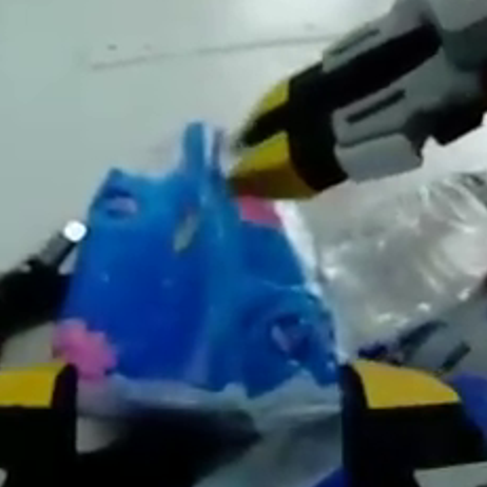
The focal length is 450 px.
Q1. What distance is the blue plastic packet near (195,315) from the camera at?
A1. Depth: 14.2 centimeters.

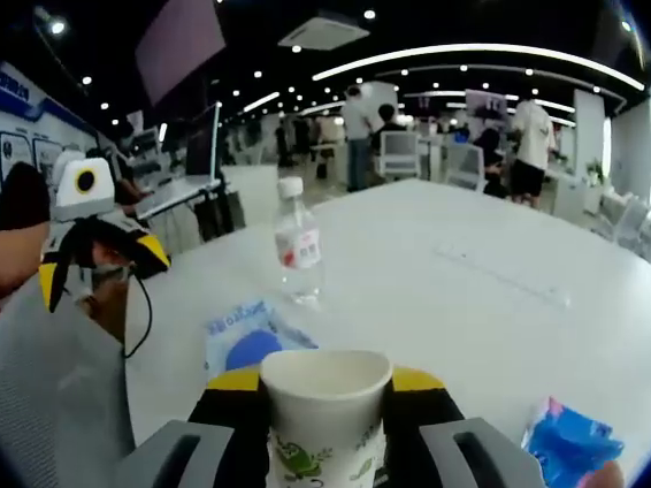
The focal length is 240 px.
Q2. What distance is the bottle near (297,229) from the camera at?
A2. Depth: 30.3 centimeters.

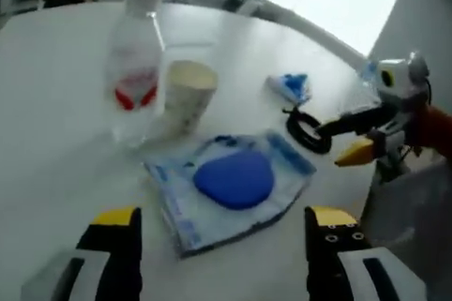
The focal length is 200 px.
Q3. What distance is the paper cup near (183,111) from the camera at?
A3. Depth: 24.3 centimeters.

